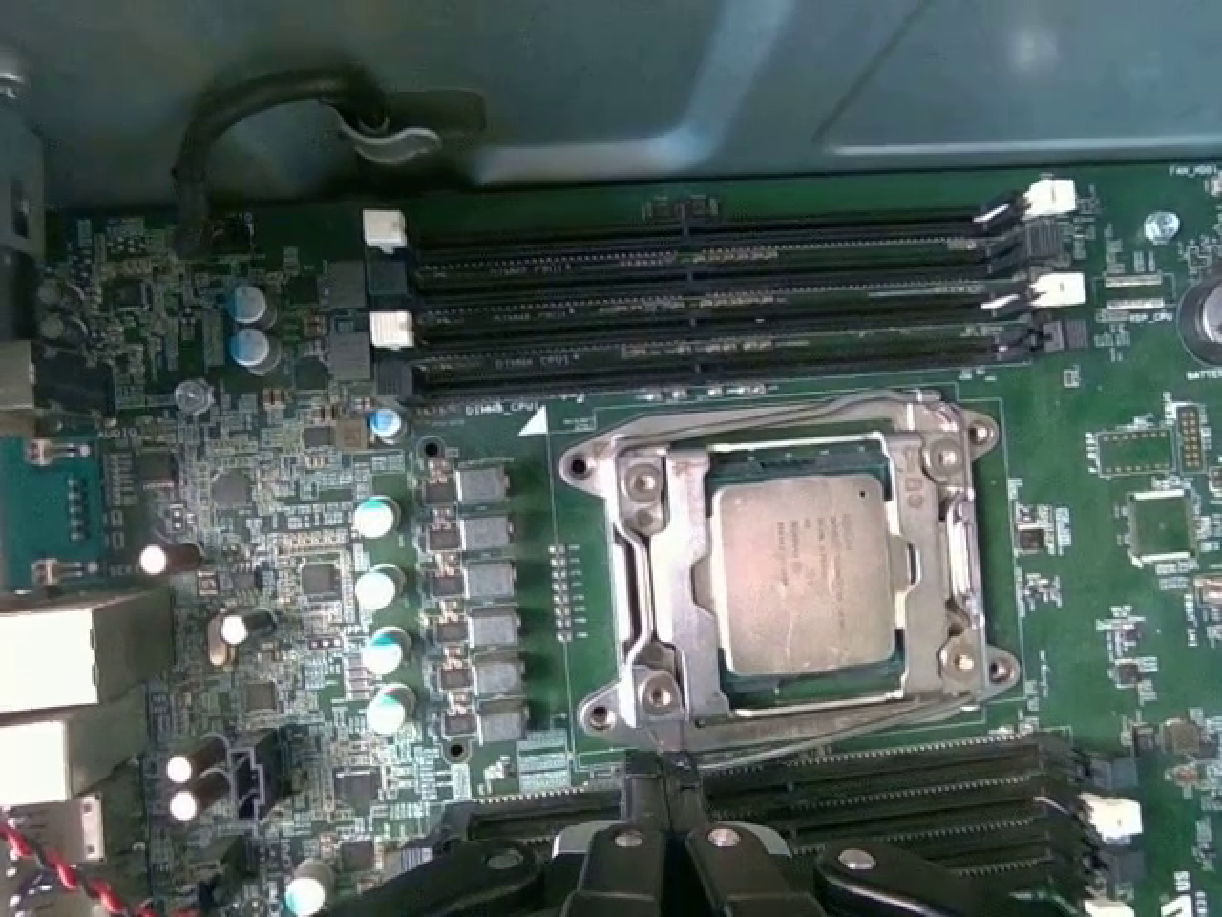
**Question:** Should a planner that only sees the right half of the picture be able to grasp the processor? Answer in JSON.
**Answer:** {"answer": "yes"}

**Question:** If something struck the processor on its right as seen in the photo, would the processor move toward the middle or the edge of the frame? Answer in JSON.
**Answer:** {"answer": "the middle"}

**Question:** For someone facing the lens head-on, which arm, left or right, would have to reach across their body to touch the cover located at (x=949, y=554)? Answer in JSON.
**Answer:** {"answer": "right"}

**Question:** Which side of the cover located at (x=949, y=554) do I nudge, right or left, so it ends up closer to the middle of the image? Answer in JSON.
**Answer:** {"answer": "right"}

